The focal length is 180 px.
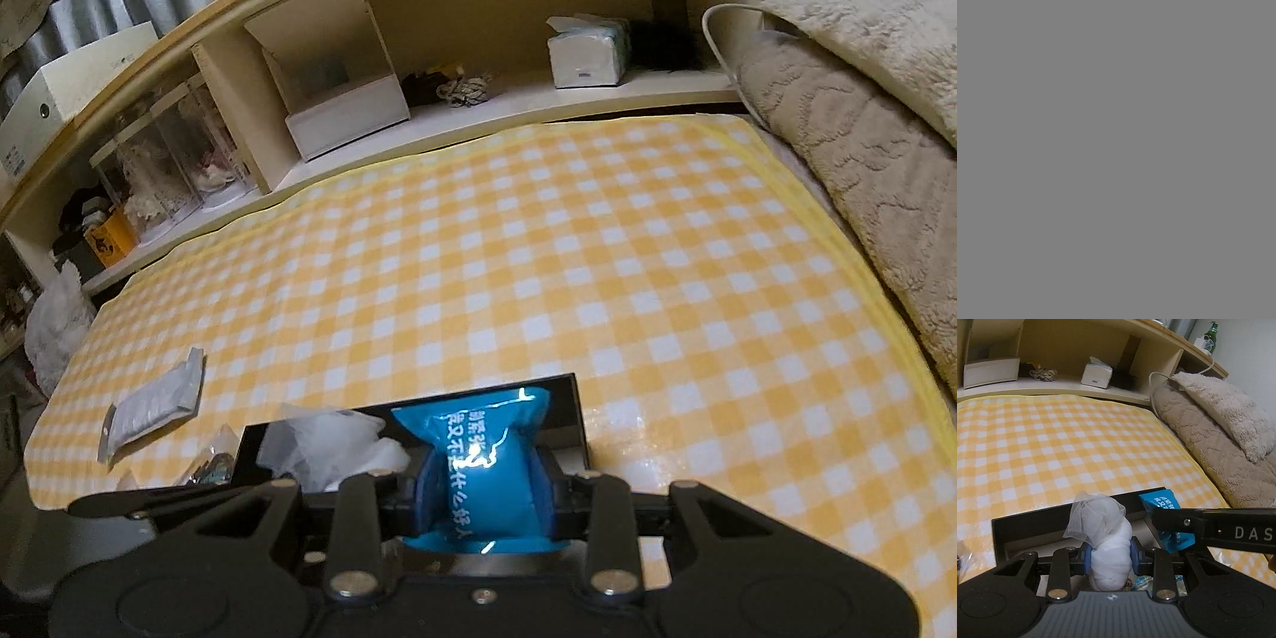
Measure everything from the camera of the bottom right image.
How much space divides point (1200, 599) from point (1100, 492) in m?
0.23

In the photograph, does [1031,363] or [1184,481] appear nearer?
[1184,481]

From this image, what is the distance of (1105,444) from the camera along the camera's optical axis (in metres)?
0.36

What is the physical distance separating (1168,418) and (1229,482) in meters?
0.28

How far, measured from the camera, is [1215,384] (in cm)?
46.6

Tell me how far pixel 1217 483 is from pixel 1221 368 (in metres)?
0.62

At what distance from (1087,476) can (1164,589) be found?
0.24 metres

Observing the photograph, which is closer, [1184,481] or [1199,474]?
[1184,481]

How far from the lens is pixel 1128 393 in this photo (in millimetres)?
622

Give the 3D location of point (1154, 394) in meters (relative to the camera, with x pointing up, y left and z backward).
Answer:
(0.303, -0.136, -0.594)

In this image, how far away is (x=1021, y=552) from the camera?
169 millimetres

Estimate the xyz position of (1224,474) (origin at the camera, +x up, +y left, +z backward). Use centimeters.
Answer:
(1.7, -26.5, -39.3)

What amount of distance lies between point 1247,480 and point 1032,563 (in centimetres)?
47.1

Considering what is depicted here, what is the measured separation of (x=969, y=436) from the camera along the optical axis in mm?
254

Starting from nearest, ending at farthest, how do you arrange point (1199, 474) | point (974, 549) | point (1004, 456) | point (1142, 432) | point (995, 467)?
point (974, 549), point (995, 467), point (1004, 456), point (1199, 474), point (1142, 432)

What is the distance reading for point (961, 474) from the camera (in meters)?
0.20

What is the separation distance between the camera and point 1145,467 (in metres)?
0.36

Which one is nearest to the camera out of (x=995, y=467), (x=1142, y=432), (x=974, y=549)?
(x=974, y=549)

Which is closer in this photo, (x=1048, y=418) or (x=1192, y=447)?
(x=1048, y=418)

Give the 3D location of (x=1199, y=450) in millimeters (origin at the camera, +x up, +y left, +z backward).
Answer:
(78, -219, -446)

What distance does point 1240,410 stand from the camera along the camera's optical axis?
1.343ft

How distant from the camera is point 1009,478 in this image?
23.2 centimetres

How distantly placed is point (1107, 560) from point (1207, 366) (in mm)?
842
